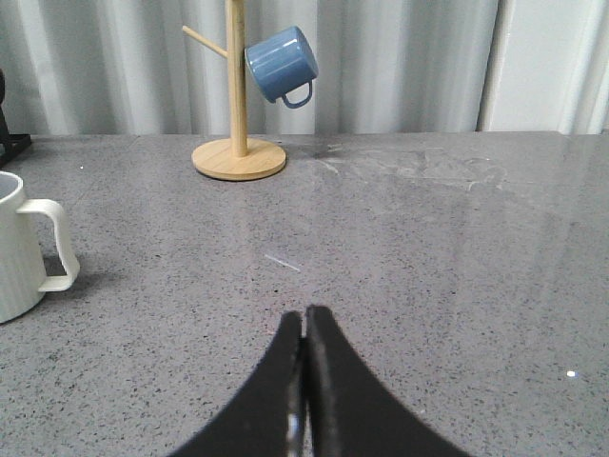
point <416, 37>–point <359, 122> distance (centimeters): 15.1
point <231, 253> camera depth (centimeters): 43.1
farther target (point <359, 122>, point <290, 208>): point <359, 122>
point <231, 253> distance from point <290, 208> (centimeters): 10.7
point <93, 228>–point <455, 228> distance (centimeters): 36.7
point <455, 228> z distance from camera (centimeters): 47.7
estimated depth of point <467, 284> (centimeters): 39.2
